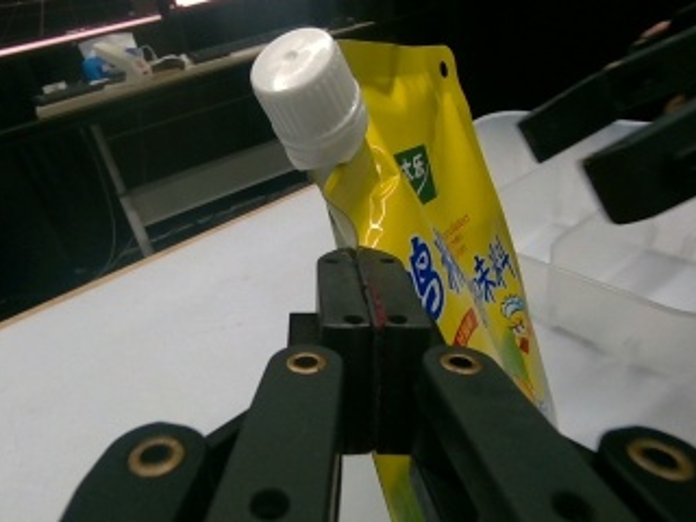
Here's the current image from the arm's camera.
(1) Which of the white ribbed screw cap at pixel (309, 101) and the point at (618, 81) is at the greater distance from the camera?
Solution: The point at (618, 81) sits farther back.
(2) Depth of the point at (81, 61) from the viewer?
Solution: I'd say 1.309 meters.
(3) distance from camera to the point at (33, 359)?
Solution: Somewhere near 0.379 meters.
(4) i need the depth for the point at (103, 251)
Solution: 1.680 meters, roughly.
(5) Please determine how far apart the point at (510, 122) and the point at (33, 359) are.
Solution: ~0.460 meters
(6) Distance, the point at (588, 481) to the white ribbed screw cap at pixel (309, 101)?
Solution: They're about 0.090 meters apart.
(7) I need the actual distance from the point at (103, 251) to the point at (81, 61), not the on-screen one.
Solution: The distance is about 0.672 meters.
